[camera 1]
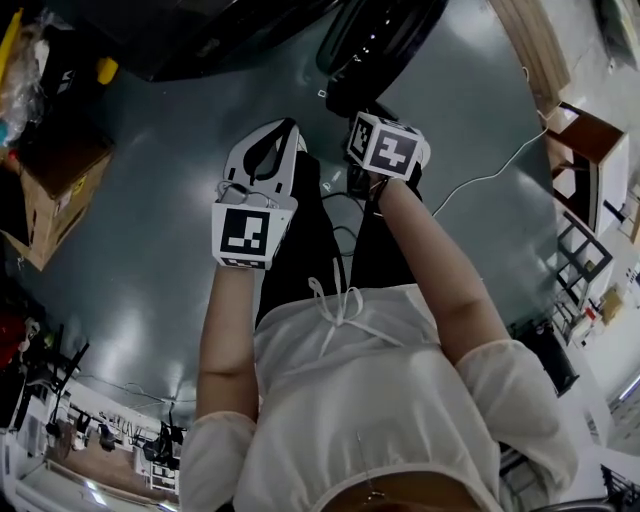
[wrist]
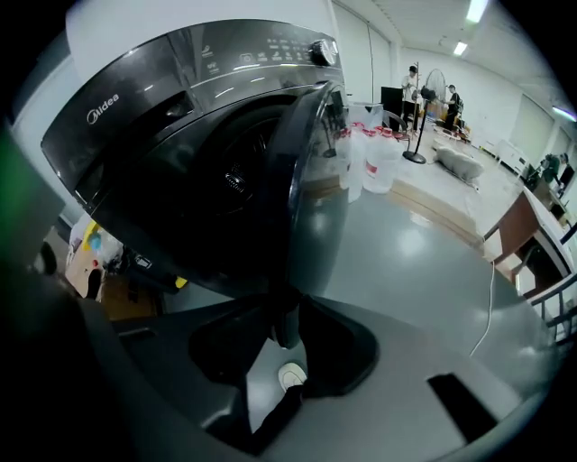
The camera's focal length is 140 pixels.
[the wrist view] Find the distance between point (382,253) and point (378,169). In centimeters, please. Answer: approximately 64.9 cm
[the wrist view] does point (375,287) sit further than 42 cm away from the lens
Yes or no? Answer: yes
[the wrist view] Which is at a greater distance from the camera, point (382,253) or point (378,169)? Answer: point (378,169)
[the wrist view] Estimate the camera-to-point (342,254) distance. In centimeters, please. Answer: approximately 72.8 cm
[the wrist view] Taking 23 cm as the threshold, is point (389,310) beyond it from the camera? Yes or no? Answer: yes
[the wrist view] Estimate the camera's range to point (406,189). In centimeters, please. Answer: approximately 106.7 cm
